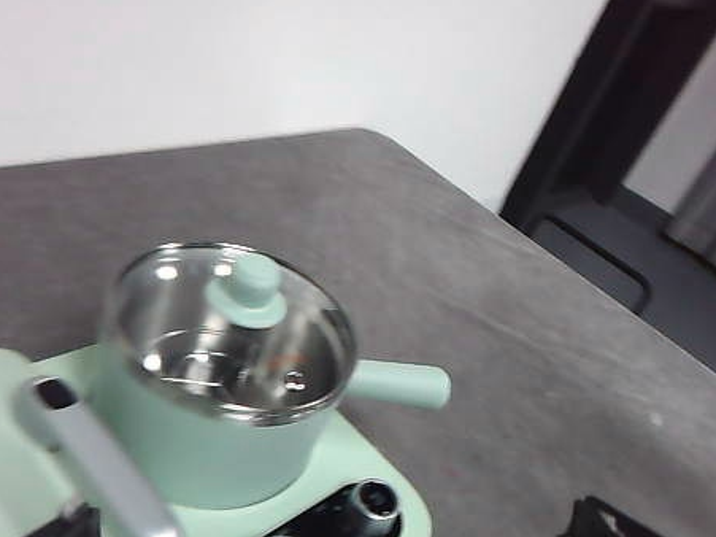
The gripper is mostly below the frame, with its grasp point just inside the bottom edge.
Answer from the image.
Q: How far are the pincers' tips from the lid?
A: Approximately 0.316 m.
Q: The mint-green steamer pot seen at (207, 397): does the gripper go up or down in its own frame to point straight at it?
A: The gripper should go down.
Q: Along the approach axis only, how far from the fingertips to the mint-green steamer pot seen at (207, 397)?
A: That'd be 0.253 m.
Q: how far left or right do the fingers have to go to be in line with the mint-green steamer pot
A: Approximately 0.072 m left.
